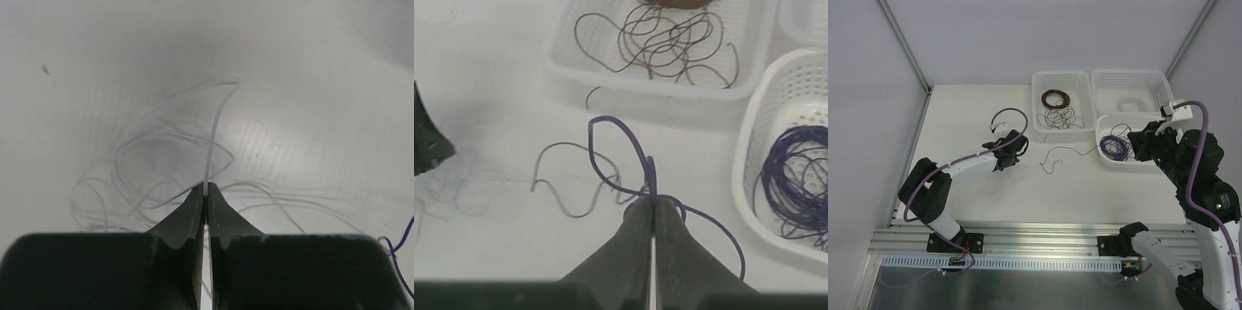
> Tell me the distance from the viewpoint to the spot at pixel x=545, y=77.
About 670 mm
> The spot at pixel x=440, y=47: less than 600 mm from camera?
No
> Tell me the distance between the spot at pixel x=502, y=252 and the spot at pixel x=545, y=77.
About 257 mm
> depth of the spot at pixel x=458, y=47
About 731 mm
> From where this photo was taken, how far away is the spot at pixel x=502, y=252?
About 568 mm
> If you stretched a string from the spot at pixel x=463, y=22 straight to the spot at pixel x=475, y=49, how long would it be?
About 65 mm
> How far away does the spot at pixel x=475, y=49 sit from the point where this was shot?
About 722 mm
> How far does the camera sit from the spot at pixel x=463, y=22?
About 752 mm
